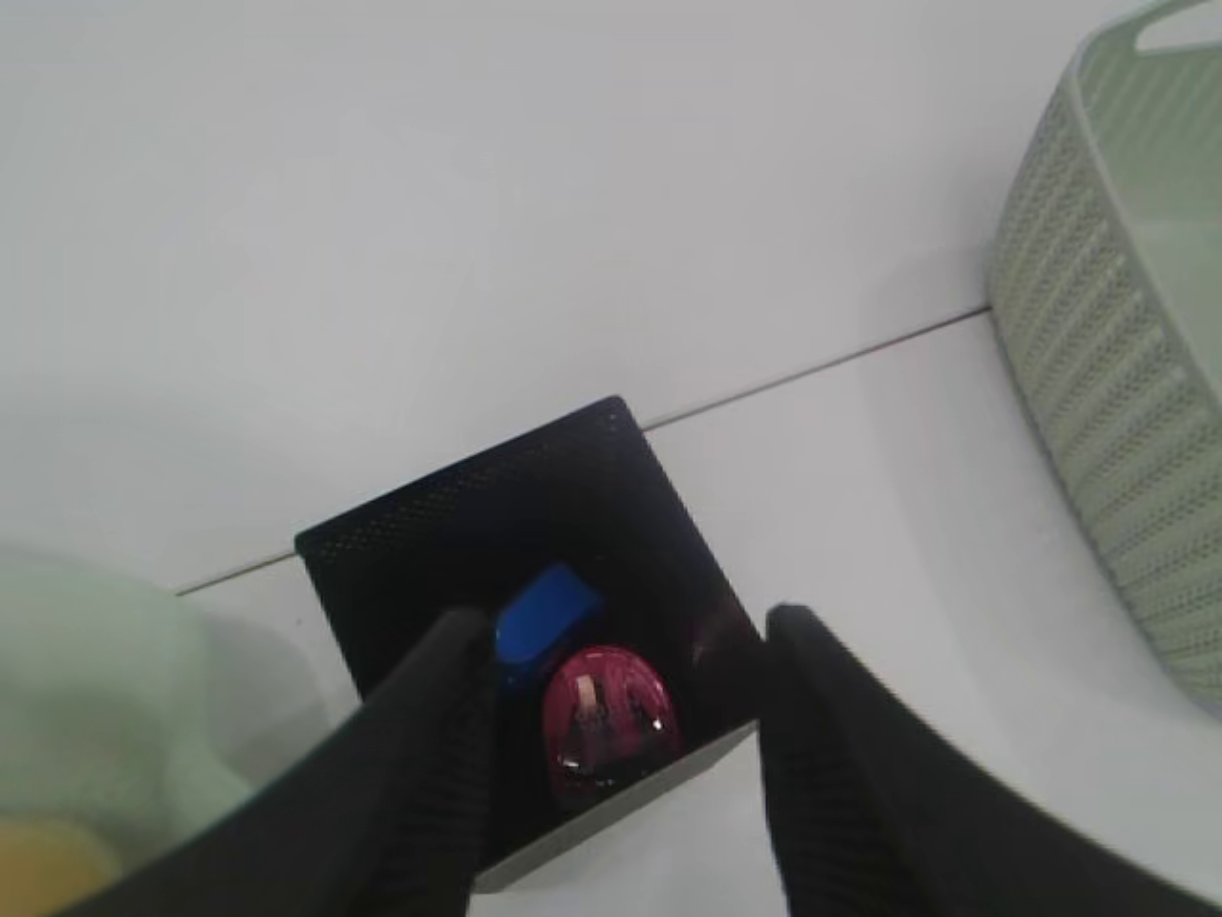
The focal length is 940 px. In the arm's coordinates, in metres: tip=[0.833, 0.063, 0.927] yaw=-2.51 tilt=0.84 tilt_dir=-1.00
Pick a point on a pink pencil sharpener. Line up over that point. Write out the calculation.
Pink pencil sharpener: at (608, 713)
Going straight down, the gripper lands at: (601, 741)
Error right in the image ≈ 0.001 m
Error up in the image ≈ 0.005 m
Image right, in the arm's axes = (cos(yaw), sin(yaw)) = (cos(-2.51), sin(-2.51)) = (-0.807, -0.590)
Image up, in the arm's axes = (-sin(yaw), cos(yaw)) = (0.590, -0.807)
Move = error right · image right + error up · image up = 0.001 · (-0.807, -0.590) + 0.005 · (0.590, -0.807) = (0.002, -0.005) m
Target = tip + move = (0.833, 0.063) + (0.002, -0.005) = (0.835, 0.058) m
Distance to move = √(0.002² + (-0.005)²) = 0.005 m
Lined up before the move (within 0.02 m)? 0.005 < 0.02, so yes
